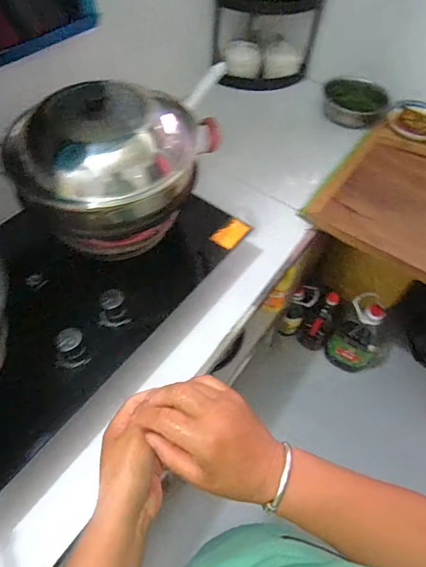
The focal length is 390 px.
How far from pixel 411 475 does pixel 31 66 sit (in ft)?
6.748

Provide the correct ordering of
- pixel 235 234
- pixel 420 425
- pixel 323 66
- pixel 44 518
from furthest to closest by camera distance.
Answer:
pixel 420 425
pixel 323 66
pixel 235 234
pixel 44 518

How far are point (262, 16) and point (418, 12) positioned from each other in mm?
459

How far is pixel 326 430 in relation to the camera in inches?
70.78

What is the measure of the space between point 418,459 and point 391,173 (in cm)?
125.0

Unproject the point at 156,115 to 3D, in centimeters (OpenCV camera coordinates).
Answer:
(-9.7, -28.7, 65.1)

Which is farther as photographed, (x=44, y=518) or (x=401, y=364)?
(x=401, y=364)

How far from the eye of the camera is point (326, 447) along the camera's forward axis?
1805mm

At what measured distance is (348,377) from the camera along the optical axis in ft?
5.677

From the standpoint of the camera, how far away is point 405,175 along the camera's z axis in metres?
1.099

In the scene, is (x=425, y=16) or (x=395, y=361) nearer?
(x=425, y=16)

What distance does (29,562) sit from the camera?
0.586 meters

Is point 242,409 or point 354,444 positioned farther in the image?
point 354,444

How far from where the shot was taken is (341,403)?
177.1 centimetres

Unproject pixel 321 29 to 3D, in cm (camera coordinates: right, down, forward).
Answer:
(35.8, -84.0, 125.0)

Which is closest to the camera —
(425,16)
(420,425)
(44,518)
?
(44,518)

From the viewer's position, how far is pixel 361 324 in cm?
135.5

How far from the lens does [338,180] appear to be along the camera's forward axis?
38.37 inches

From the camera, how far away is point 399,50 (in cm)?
122.7

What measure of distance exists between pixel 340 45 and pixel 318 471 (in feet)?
4.605

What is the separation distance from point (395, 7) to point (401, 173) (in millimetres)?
520

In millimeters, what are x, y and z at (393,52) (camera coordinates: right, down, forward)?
(587, -757, 1241)

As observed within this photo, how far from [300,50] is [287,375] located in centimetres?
129.9
